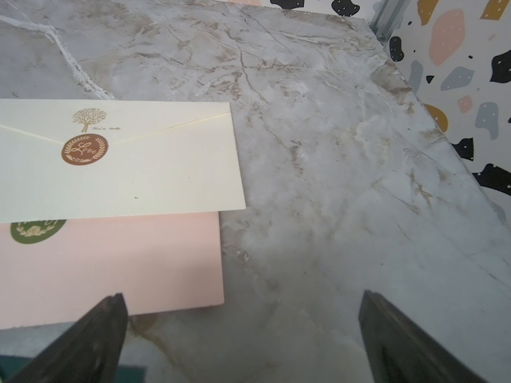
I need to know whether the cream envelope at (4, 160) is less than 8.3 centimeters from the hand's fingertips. No.
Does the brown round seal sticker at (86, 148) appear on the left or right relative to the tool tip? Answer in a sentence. Relative to the gripper, the brown round seal sticker at (86, 148) is on the left.
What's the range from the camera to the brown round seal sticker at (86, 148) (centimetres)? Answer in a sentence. Relative to the camera, the brown round seal sticker at (86, 148) sits at a depth of 18.4 centimeters.
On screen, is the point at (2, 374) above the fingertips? No.
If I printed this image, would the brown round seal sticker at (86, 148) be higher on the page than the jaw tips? Yes.
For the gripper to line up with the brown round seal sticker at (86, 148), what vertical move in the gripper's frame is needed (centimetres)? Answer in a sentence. In the tool frame, the brown round seal sticker at (86, 148)'s up/down displacement from the approach line is 1.5 centimeters up.
